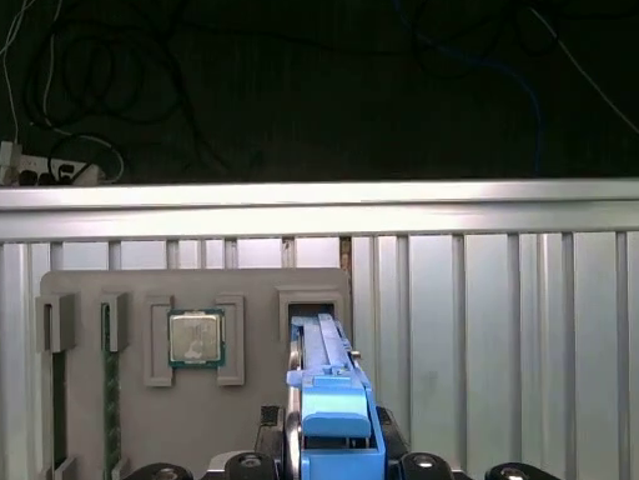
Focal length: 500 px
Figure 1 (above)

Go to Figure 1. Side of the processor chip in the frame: left.
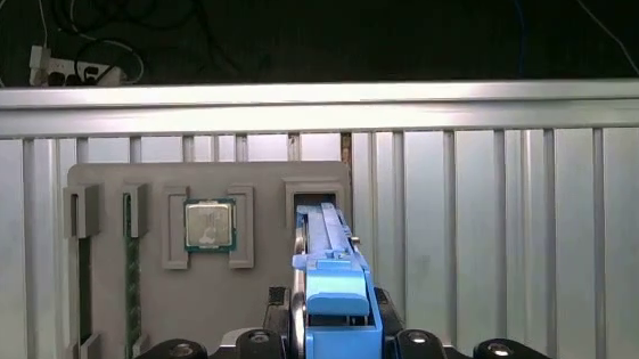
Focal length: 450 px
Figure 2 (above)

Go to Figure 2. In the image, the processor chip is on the left.
